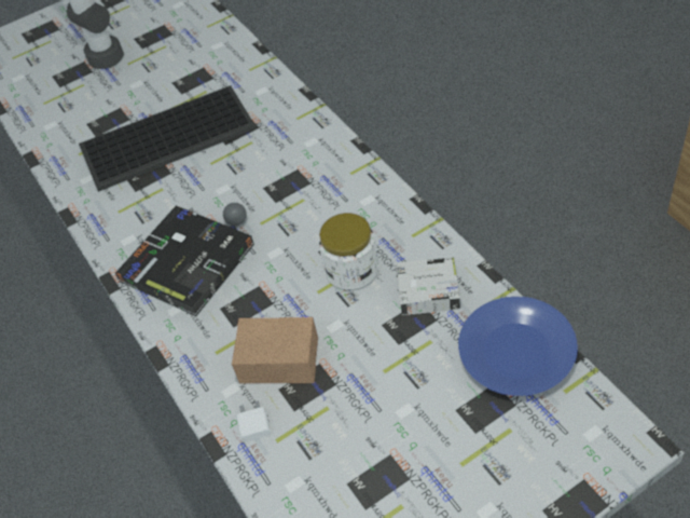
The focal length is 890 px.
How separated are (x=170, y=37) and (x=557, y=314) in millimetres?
1021

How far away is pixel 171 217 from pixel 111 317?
788 mm

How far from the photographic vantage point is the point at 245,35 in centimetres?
181.7

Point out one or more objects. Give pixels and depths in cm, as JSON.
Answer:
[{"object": "keyboard", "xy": [165, 137], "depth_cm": 162.5}, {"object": "charger", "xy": [252, 423], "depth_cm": 123.5}, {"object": "box", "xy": [185, 260], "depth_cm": 142.5}, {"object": "plate", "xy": [518, 345], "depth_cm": 127.5}]

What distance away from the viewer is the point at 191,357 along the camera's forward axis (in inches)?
52.65

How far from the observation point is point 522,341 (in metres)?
1.278

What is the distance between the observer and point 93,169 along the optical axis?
62.93 inches

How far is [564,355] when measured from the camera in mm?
1244

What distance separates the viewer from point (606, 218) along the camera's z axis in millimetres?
2198

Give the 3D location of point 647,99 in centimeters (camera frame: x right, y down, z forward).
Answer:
(84.0, -44.2, 244.3)

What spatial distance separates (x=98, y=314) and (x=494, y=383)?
1.268 m

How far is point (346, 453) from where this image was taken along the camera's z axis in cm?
120.7

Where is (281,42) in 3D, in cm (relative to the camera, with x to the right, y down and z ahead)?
(-19.7, -67.6, 279.4)

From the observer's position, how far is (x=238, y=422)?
1239 mm

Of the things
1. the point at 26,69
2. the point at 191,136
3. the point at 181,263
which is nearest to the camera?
the point at 181,263

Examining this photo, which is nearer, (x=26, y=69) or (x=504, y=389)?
(x=504, y=389)

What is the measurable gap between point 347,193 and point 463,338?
1.188 ft

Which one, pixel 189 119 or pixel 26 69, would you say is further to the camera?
pixel 26 69
